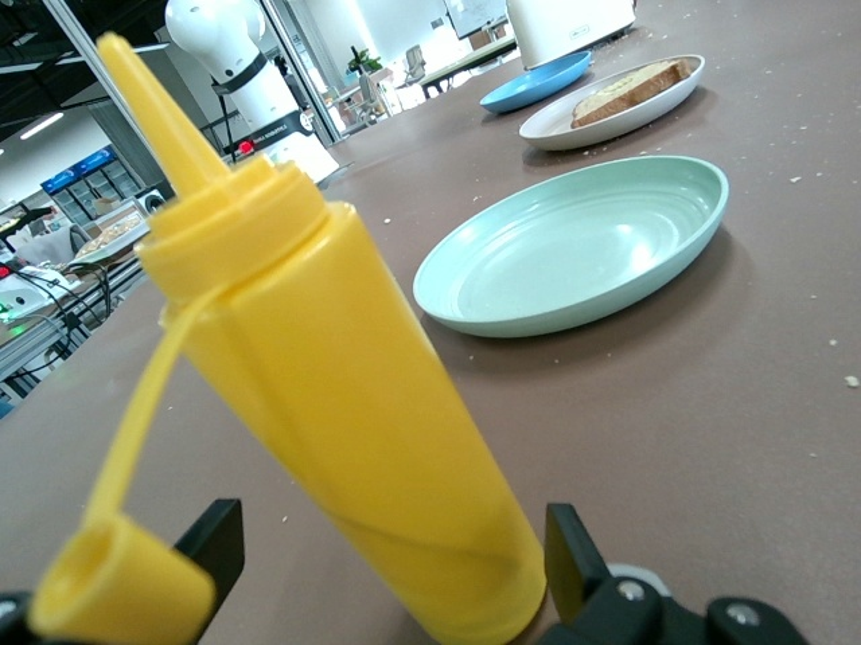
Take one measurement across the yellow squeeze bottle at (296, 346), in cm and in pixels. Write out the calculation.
Actual size ~ 4.2 cm
Edge pixels: (228, 401), (389, 273)
Size in pixels = sqrt((389 - 228)**2 + (401 - 273)**2) = 206 px
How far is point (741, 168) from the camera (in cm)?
34.9
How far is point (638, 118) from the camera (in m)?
0.493
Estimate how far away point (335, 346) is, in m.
0.098
